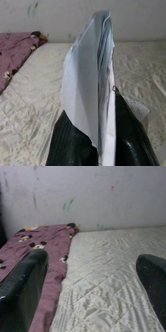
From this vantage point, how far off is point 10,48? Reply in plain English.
It's roughly 117.6 centimetres from the lens.
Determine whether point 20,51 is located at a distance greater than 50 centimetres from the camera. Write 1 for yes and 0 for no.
1
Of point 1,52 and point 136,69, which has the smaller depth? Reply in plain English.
The closer one is point 136,69.
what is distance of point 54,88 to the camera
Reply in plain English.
About 79.8 centimetres.
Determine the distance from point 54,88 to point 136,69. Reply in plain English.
I get 45.7 centimetres.
